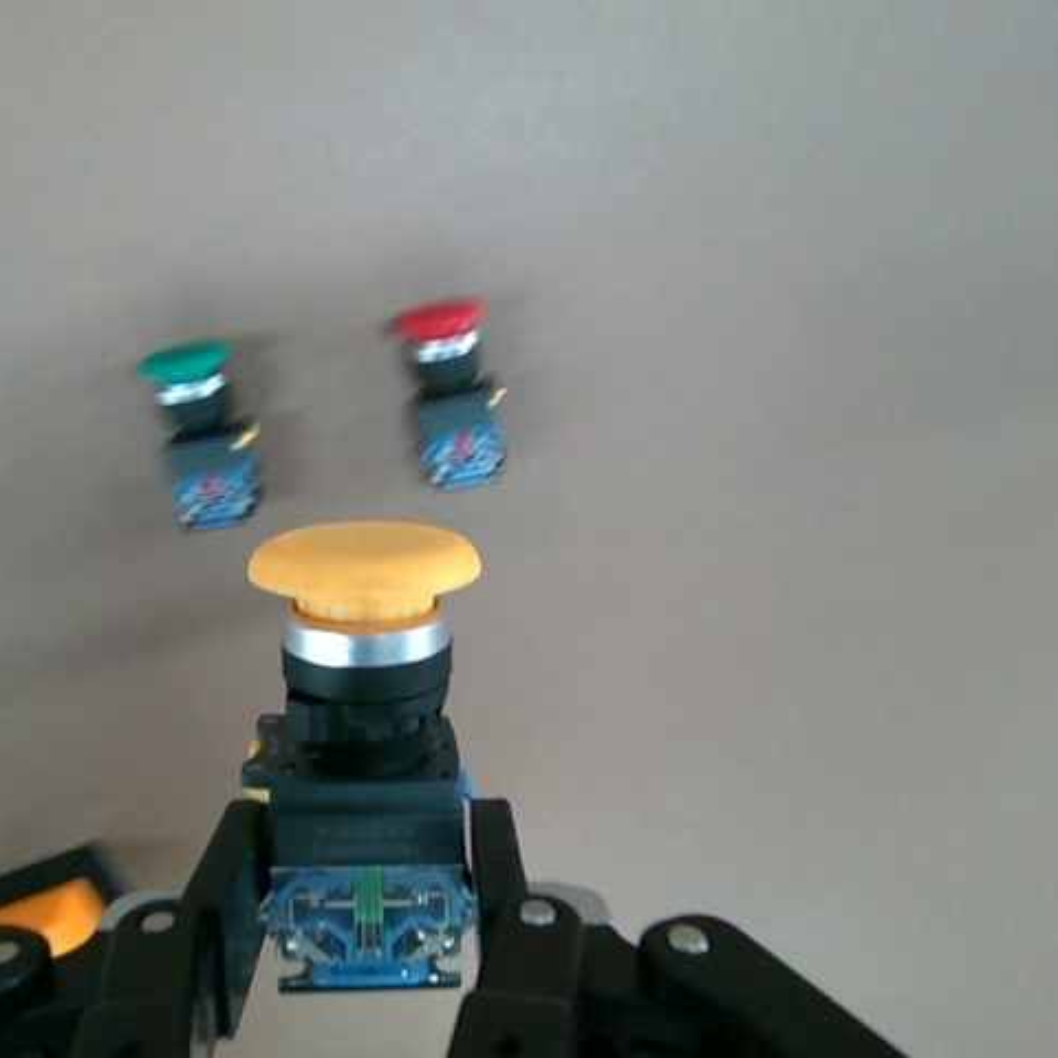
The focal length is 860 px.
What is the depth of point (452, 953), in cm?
14.8
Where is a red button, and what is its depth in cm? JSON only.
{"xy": [435, 320], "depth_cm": 36.5}
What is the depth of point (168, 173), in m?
0.36
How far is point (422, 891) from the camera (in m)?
0.15
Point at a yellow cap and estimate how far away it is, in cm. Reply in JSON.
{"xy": [347, 571], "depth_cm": 14.2}
